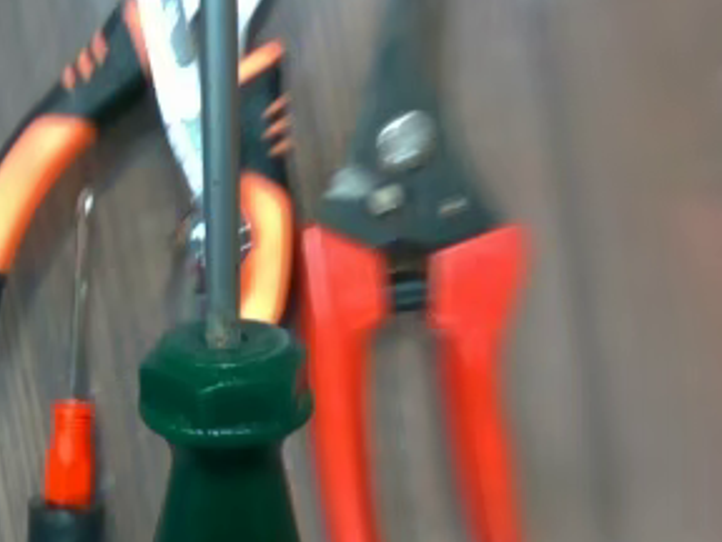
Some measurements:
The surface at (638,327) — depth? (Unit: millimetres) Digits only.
215
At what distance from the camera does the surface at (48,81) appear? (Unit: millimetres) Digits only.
190
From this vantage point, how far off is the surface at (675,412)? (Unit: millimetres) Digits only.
217
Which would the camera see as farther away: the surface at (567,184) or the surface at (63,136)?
surface at (567,184)
